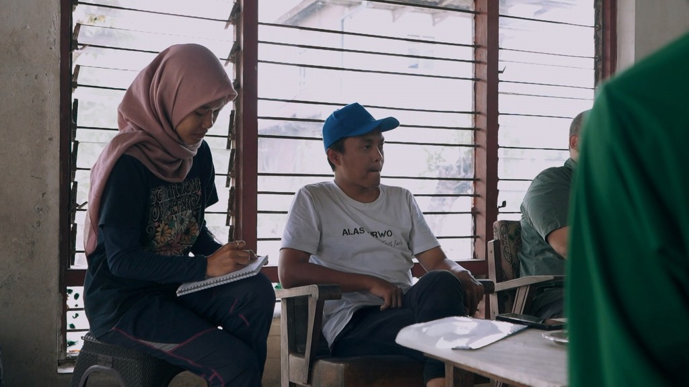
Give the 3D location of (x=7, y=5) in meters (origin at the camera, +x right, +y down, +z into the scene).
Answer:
(-1.55, -0.87, 3.15)

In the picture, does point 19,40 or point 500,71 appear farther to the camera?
point 500,71

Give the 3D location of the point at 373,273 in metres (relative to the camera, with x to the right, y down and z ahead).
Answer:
(0.12, 0.34, 2.92)

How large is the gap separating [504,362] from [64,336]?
259cm

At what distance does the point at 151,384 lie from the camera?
2080mm

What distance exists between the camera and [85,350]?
7.11 feet

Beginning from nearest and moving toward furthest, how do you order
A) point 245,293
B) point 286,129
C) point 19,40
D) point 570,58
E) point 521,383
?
point 521,383
point 245,293
point 19,40
point 286,129
point 570,58

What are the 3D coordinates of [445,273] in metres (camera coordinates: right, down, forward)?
(0.37, 0.29, 2.52)

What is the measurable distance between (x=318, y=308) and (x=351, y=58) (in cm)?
191

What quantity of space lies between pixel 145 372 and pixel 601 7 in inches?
155

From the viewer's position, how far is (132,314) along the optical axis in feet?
6.83

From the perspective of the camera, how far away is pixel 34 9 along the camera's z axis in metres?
3.20

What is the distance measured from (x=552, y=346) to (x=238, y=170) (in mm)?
2344

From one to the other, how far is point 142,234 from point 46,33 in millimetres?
1523

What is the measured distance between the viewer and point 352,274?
2.75 metres

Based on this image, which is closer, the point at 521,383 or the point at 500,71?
the point at 521,383

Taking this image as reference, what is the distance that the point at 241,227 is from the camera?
11.9ft

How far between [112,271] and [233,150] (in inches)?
65.1

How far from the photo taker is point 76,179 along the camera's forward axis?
3.35m

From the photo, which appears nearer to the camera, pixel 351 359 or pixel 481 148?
pixel 351 359

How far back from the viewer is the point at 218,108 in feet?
7.86

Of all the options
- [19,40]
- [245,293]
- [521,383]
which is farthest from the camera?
[19,40]

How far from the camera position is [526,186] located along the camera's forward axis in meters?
4.43
